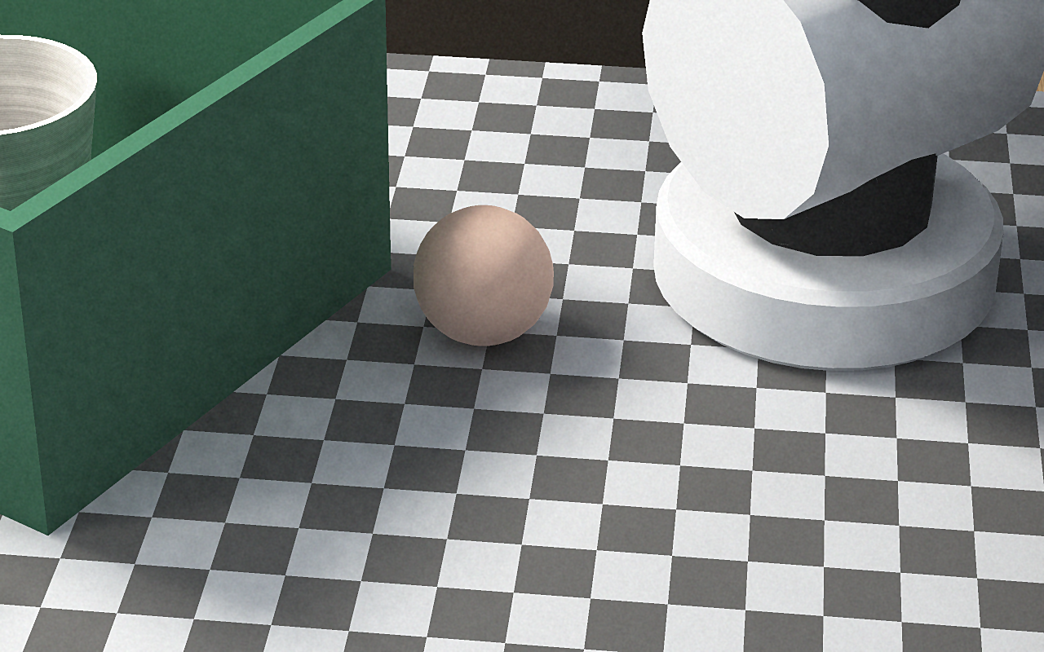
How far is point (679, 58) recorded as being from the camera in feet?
3.08

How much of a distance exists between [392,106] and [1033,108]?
10.97 inches

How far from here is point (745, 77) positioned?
90.9cm

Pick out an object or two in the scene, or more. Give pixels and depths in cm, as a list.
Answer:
- ball [483,275]: 92.8 cm

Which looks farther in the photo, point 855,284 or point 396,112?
point 396,112

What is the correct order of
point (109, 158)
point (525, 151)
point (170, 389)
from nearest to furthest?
point (109, 158), point (170, 389), point (525, 151)

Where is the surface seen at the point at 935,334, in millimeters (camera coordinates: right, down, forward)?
(153, 3, 949)

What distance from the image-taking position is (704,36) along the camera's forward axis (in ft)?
3.02

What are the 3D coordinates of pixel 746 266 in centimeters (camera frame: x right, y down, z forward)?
(8.3, -2.2, 94.5)

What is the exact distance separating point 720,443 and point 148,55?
0.28 metres

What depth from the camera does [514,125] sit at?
3.613ft

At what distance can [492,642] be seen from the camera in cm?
82.2

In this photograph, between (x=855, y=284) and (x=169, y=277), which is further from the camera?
(x=855, y=284)

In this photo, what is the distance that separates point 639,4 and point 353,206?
1.655 ft

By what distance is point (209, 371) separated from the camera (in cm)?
91.7

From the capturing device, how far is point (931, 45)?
0.90 metres

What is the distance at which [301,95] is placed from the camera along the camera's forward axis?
2.994ft

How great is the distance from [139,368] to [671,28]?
0.751ft
